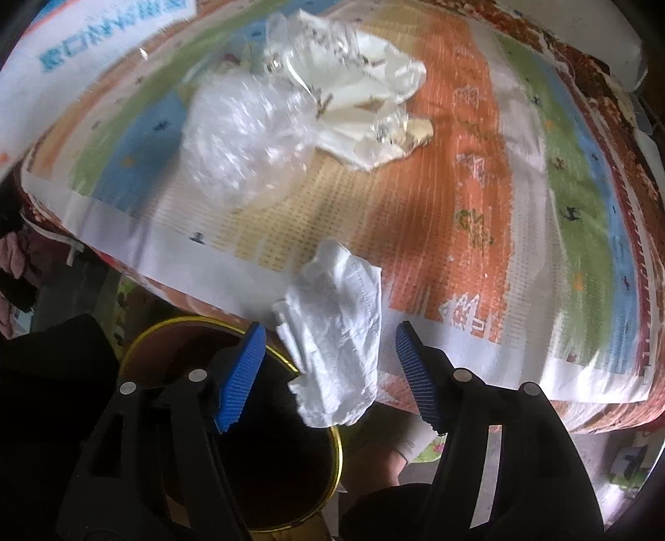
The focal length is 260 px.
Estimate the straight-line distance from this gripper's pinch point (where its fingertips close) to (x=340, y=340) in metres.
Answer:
0.007

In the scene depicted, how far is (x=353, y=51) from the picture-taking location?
5.95 inches

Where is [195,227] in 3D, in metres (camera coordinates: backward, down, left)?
(-0.170, -0.027, 0.100)

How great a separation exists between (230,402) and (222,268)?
0.112 metres

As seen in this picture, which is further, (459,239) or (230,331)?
(230,331)

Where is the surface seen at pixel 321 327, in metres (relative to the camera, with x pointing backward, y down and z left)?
(-0.131, 0.034, 0.004)

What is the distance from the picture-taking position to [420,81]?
14.9 cm

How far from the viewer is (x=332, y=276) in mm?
125

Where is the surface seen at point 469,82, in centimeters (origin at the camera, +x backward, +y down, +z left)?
(-23.8, -24.0, -18.6)

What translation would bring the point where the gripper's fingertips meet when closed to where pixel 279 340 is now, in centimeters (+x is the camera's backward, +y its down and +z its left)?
(-3.9, 1.6, 3.5)

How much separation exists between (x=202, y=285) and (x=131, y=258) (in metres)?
0.084

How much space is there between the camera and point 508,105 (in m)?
0.231

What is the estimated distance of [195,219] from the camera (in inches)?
6.76

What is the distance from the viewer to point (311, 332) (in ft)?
0.428

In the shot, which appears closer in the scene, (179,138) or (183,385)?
(183,385)

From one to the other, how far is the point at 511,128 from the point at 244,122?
0.293 m

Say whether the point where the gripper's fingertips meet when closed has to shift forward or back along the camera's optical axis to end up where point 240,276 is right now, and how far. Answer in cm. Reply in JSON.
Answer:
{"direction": "forward", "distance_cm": 3.4}

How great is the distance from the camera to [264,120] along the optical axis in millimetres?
124

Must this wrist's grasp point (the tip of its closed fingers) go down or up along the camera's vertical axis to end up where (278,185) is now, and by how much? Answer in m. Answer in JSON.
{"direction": "up", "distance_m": 0.083}

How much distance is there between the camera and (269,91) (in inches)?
4.86

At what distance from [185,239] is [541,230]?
307 mm

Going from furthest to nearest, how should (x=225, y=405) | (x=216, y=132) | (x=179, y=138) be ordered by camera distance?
(x=179, y=138) > (x=216, y=132) > (x=225, y=405)

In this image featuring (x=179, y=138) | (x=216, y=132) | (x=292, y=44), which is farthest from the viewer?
(x=179, y=138)

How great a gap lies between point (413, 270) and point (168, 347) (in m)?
0.268

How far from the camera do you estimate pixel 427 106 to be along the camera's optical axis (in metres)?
0.216

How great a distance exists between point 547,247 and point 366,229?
17.6 cm
